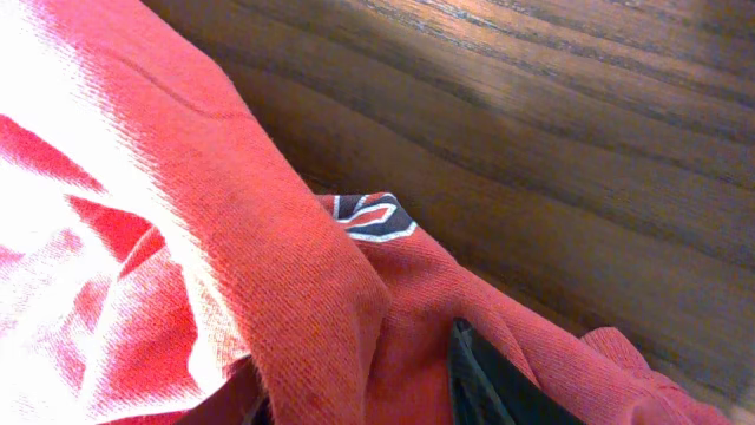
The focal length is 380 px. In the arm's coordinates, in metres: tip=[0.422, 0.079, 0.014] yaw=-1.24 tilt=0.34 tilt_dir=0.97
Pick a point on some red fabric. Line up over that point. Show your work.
Red fabric: pixel (143, 307)
Where the gripper would land: (373, 351)
Error right in the image ≈ -0.061 m
Error up in the image ≈ 0.008 m
Image right, in the arm's axes = (cos(yaw), sin(yaw)) = (cos(-1.24), sin(-1.24)) = (0.325, -0.946)
Image up, in the arm's axes = (-sin(yaw), cos(yaw)) = (0.946, 0.325)
Move = error right × image right + error up × image up = -0.061 × (0.325, -0.946) + 0.008 × (0.946, 0.325) = (-0.012, 0.060) m
Target = tip + move = (0.422, 0.079) + (-0.012, 0.060) = (0.410, 0.139) m
Length of the move = √((-0.012)² + 0.060²) = 0.061 m
Lined up already (within 0.02 m)? 0.061 ≥ 0.02, so no
